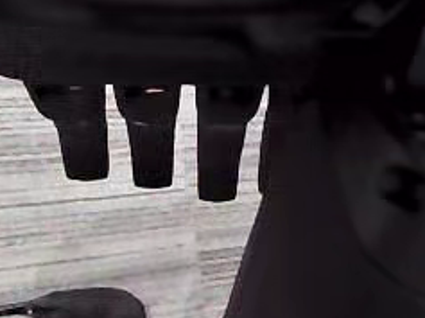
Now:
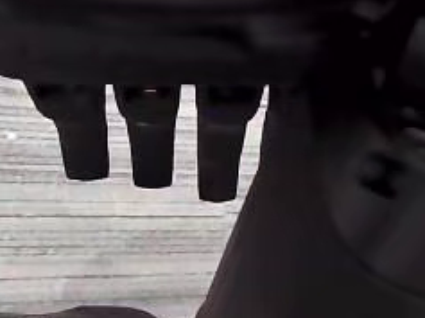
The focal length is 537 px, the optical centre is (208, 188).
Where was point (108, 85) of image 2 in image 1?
on the gripper
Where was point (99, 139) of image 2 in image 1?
on the gripper
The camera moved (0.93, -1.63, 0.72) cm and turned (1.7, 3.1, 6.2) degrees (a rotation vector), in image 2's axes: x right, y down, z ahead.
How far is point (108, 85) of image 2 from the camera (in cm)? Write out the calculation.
In image 1: it moves with the camera, so can't triangulate
Depth ≈ 6.7 cm
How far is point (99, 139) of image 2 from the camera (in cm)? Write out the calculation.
In image 1: it moves with the camera, so can't triangulate
Depth ≈ 6.4 cm
